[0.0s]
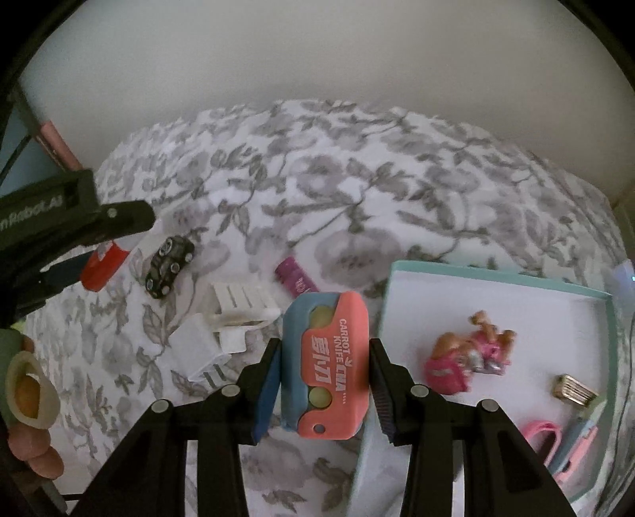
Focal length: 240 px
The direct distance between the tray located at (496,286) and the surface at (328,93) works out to 41.1cm.
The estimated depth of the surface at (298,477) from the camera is 14.4cm.
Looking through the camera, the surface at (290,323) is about 10.9cm away.
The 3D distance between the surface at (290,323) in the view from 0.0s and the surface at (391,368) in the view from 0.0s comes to 4.9cm.
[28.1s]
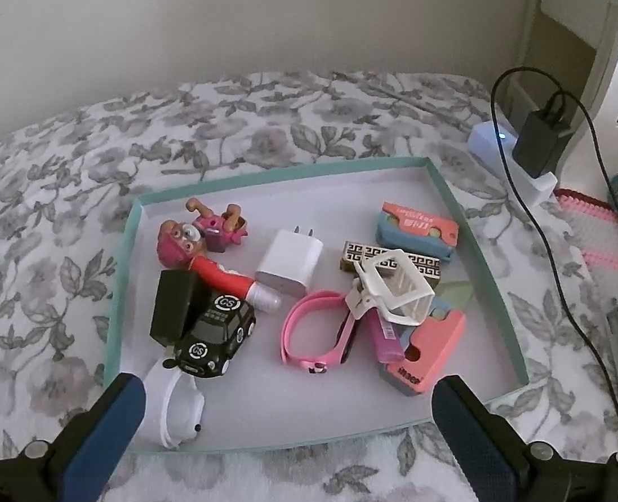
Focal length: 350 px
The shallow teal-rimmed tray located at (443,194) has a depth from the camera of 30.5cm.
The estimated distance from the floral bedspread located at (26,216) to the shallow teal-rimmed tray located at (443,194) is 49.7cm.
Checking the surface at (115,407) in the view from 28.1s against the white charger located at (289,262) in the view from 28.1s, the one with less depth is the surface at (115,407) in the view from 28.1s.
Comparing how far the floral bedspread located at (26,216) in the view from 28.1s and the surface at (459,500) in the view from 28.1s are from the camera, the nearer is the surface at (459,500) in the view from 28.1s.
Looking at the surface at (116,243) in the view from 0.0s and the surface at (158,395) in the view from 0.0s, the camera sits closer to the surface at (116,243) in the view from 0.0s.
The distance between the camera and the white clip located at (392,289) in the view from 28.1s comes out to 23.4cm.
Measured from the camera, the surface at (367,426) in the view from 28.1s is 20.8cm away.
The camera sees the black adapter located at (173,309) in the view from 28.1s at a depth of 22.1cm.
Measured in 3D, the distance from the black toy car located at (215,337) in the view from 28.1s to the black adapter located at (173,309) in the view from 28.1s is 4.0cm.
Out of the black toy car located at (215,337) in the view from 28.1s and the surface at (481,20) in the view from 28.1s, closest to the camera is the black toy car located at (215,337) in the view from 28.1s.
